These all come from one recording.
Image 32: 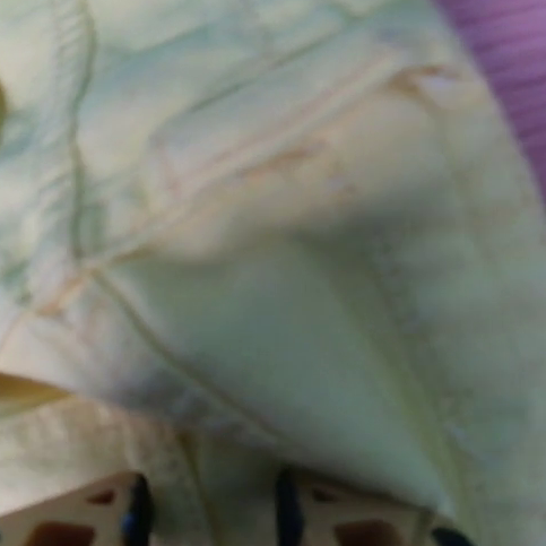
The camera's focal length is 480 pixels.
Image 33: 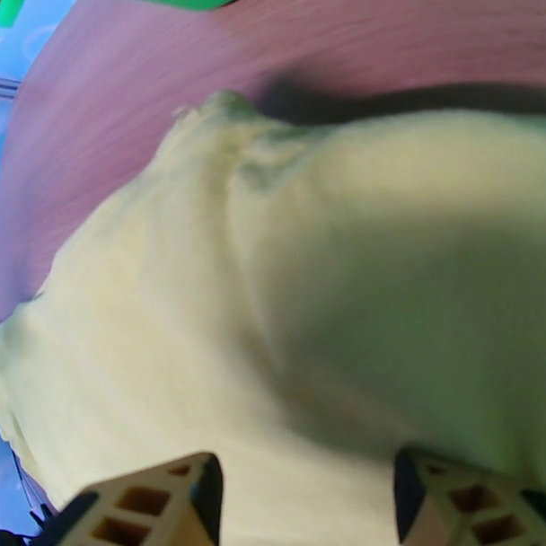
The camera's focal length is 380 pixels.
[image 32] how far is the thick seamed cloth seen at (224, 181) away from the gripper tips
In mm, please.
63 mm

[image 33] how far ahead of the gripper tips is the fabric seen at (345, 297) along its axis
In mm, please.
27 mm

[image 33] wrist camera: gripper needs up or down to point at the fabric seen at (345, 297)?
Up

